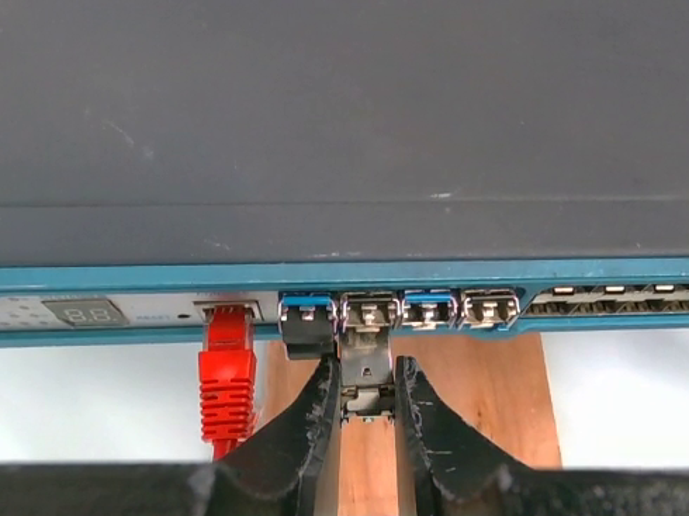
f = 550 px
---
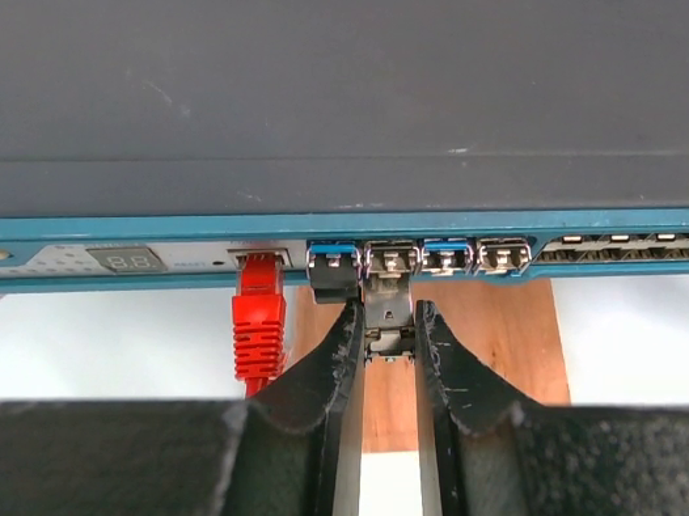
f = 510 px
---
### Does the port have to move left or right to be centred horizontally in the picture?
left

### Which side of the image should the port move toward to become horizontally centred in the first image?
left

